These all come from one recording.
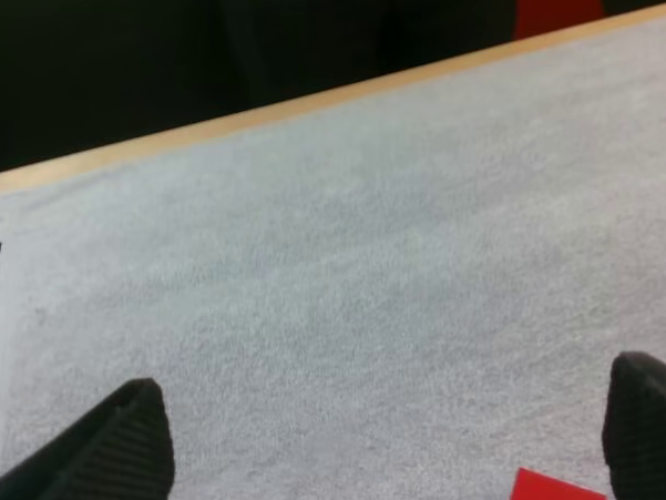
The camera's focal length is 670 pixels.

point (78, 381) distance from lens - 47.9 centimetres
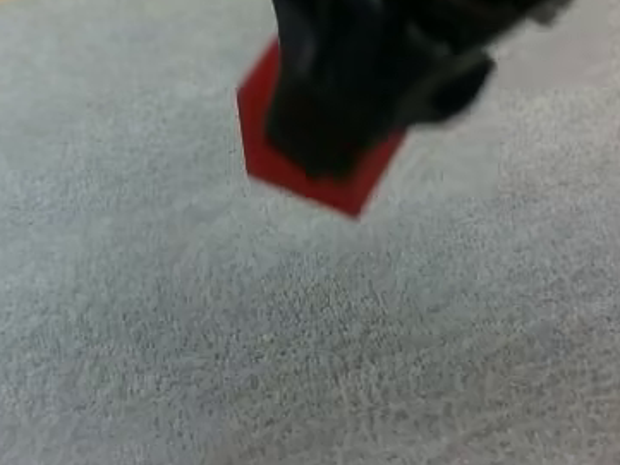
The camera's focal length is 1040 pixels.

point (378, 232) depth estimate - 47.2 centimetres
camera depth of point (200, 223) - 48.3 centimetres
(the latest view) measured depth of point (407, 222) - 47.4 centimetres
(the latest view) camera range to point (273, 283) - 46.0 centimetres
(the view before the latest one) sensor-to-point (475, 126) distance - 65.0 centimetres
